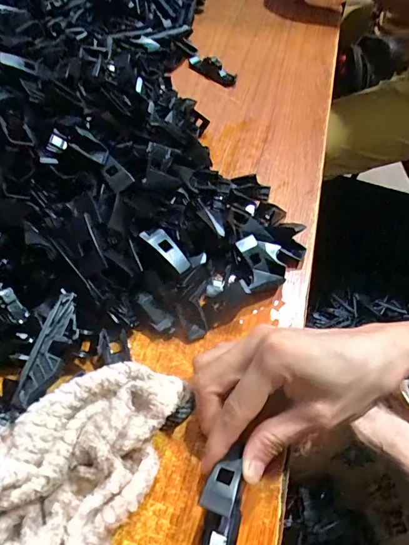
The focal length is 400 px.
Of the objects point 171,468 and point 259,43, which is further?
point 259,43

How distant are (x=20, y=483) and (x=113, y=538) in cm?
5.9

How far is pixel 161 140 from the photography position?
1.151 ft

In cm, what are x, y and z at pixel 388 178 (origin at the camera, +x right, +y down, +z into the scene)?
(37.4, -19.2, 80.7)

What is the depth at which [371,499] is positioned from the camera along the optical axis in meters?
0.552

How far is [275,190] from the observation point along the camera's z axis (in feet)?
1.251

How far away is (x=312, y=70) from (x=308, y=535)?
2.093ft

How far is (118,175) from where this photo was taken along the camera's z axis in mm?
295

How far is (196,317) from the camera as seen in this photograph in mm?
289

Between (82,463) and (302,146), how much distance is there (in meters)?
0.361

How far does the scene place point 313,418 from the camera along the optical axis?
211 mm

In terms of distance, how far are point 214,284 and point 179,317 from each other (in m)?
0.045

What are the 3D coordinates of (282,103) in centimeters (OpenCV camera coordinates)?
(9.3, -20.0, 46.8)

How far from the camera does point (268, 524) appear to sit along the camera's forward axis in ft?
0.719

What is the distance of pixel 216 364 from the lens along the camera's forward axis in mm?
231

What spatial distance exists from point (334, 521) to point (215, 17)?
0.781 meters

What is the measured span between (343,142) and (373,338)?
1.712ft

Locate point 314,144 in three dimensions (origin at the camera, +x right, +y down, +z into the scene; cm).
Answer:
(11.9, -13.8, 42.7)

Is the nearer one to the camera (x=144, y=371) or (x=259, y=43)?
(x=144, y=371)

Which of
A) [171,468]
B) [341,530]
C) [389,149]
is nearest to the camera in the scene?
[171,468]

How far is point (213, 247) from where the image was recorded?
312mm

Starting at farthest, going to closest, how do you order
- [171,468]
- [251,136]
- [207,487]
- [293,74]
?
[293,74]
[251,136]
[171,468]
[207,487]
